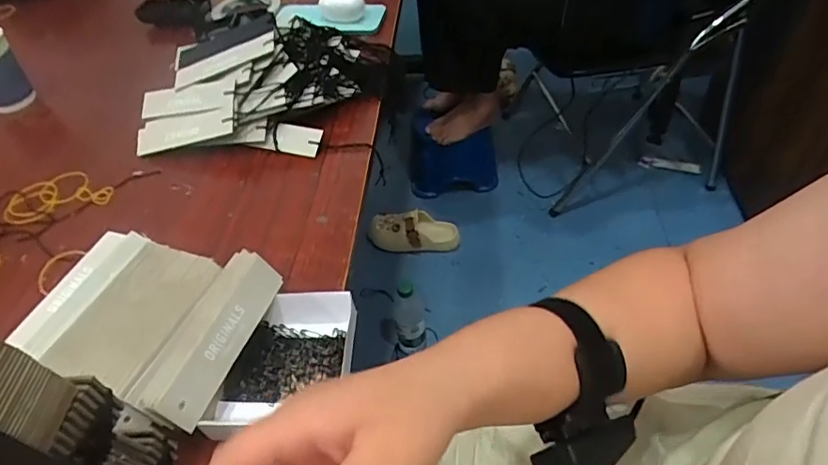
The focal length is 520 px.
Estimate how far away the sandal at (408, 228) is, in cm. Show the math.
Opposite edges: (367, 233), (459, 231)
Real span ≈ 24.7 cm
Span in pixels = √((459 - 367)² + (233 - 231)²) = 92 px
Depth = focal length · real span / span in pixels = 520 · 24.7 / 92 = 139.6 cm
